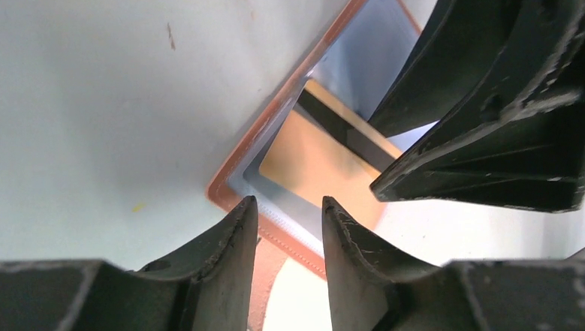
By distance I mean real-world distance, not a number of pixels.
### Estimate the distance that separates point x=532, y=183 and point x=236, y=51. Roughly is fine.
14 centimeters

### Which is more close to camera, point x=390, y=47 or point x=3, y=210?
point x=3, y=210

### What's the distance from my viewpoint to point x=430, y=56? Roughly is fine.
15 centimeters

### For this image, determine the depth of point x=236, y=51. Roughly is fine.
15 centimeters

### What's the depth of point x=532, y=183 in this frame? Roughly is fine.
13 centimeters

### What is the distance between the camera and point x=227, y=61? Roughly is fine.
15 centimeters

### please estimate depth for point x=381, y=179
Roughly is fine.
16 centimeters

